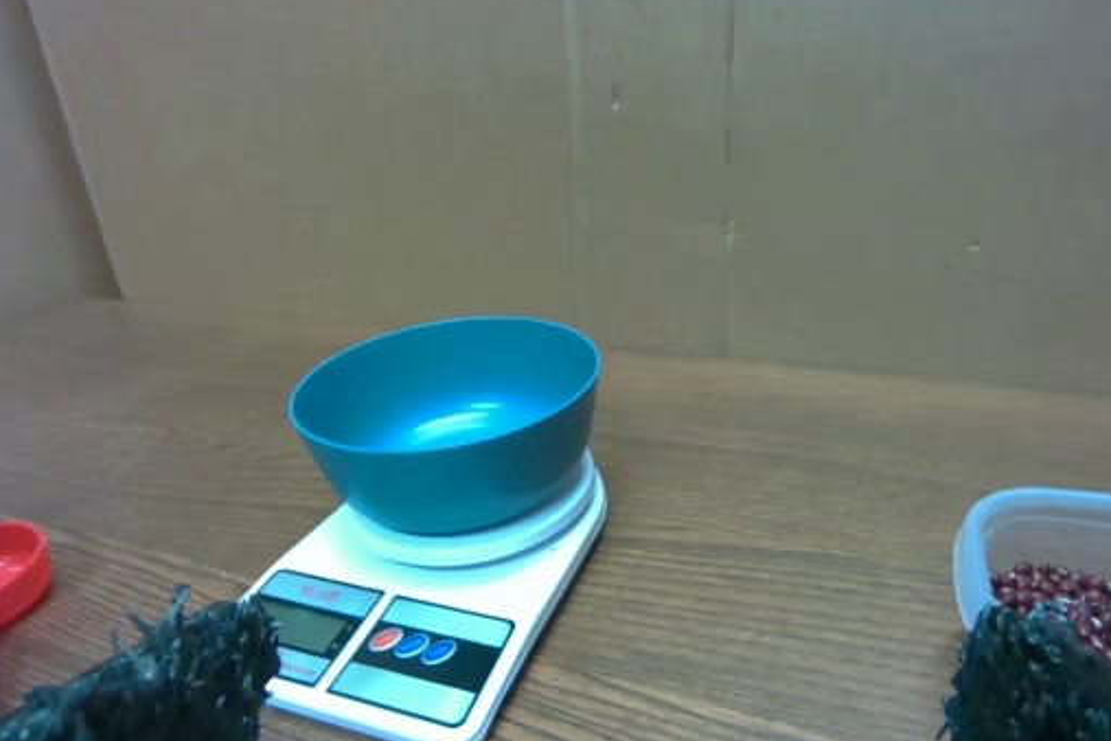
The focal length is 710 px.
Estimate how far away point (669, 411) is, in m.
0.560
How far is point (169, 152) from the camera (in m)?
0.796
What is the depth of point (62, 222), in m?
0.900
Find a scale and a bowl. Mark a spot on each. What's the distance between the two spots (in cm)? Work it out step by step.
Scale: at (413, 612), depth ≈ 34.0 cm
Bowl: at (441, 415), depth ≈ 46.3 cm
Difference in the image plane ≈ 9.0 cm
Depth difference = 46.3 − 34.0 = 12.3 cm
Distance = √(difference in the image plane² + depth difference²) = √(9.0² + 12.3²) = 15.2 cm
